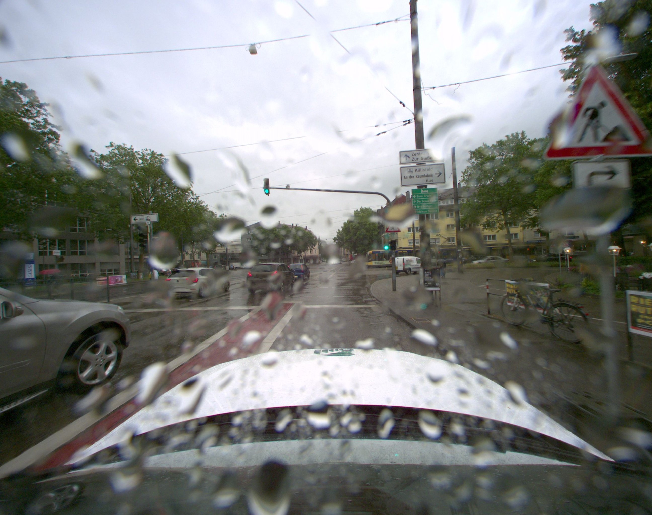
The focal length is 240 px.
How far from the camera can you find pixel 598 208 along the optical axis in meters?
13.6

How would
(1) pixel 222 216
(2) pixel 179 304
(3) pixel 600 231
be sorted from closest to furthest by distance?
(2) pixel 179 304 → (3) pixel 600 231 → (1) pixel 222 216

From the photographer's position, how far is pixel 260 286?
1174 centimetres

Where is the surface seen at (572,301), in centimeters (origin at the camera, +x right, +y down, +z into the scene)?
(437, 81, 441)

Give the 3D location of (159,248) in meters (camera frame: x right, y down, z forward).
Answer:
(-9.10, -0.39, 12.95)

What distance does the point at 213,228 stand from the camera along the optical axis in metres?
71.8

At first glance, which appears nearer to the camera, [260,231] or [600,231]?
[600,231]

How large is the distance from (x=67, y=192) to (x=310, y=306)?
130ft

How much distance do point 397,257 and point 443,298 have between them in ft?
50.4

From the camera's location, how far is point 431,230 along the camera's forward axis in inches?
372

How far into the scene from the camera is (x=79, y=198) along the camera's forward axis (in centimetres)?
3618

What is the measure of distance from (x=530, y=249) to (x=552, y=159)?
161 ft

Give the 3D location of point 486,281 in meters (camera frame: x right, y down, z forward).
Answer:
(4.40, 0.70, 6.86)

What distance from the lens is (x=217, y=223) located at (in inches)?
2912

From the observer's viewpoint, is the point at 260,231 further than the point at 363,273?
Yes

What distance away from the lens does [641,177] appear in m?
11.7

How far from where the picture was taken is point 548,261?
97.0ft

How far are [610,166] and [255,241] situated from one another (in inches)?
3123

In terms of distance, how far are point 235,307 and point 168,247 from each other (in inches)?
195

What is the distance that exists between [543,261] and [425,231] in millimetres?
29417

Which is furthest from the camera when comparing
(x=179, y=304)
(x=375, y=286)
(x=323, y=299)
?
(x=375, y=286)

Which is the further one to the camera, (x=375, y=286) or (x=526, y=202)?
(x=526, y=202)

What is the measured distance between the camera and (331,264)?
78.3 meters
